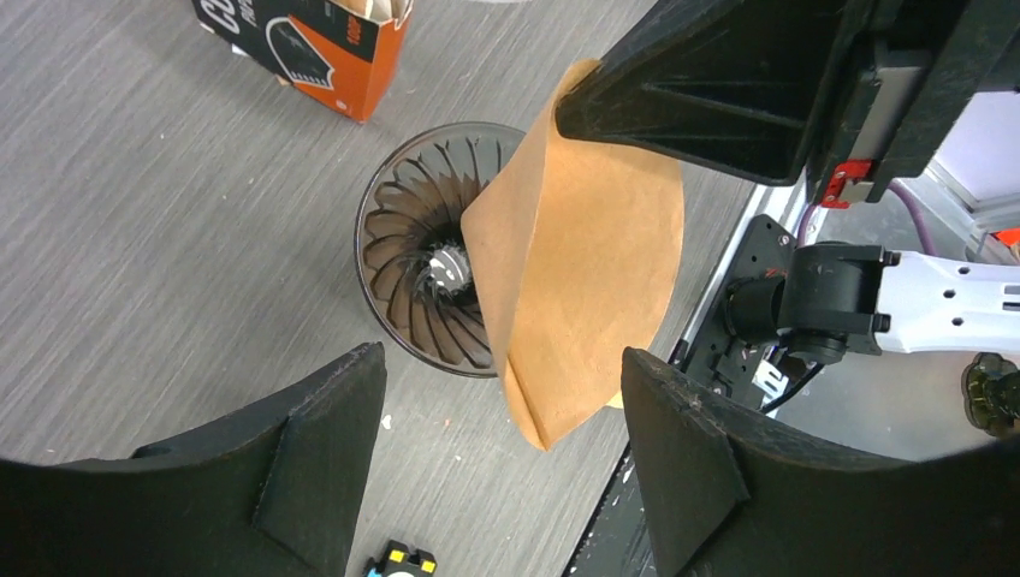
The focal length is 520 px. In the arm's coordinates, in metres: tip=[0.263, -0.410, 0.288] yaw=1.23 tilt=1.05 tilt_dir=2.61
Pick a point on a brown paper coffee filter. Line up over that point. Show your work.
Brown paper coffee filter: at (571, 225)
Spot straight below the gripper: (450, 358)
Gap right in the picture ≈ 0.032 m
Gap up in the picture ≈ 0.046 m
Picture right, in the arm's axes = (cos(yaw), sin(yaw)) = (cos(1.23), sin(1.23)) = (0.334, 0.942)
Picture up, in the arm's axes = (-sin(yaw), cos(yaw)) = (-0.942, 0.334)
Move = gap right × picture right + gap up × picture up = 0.032 × (0.334, 0.942) + 0.046 × (-0.942, 0.334) = (-0.033, 0.046) m
Target = tip + move = (0.263, -0.410) + (-0.033, 0.046) = (0.230, -0.364) m
Length of the move = √((-0.033)² + 0.046²) = 0.057 m
Lined up already (within 0.02 m)? 0.057 ≥ 0.02, so no
